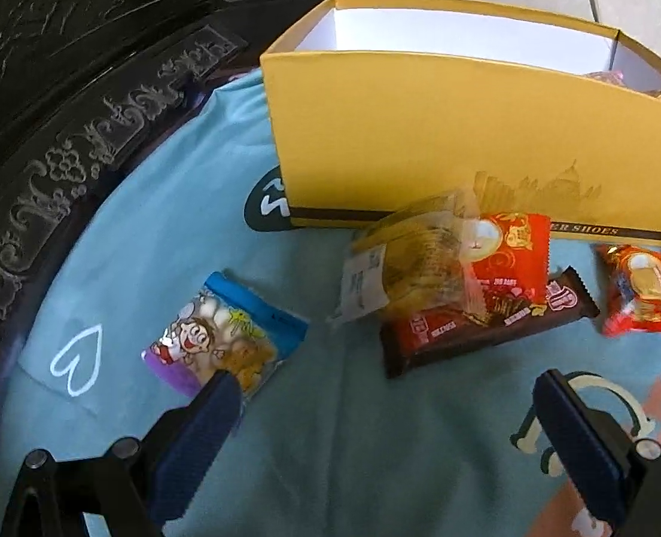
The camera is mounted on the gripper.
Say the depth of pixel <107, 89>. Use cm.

25.7 cm

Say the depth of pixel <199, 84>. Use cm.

34.6 cm

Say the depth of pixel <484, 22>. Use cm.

29.0 cm

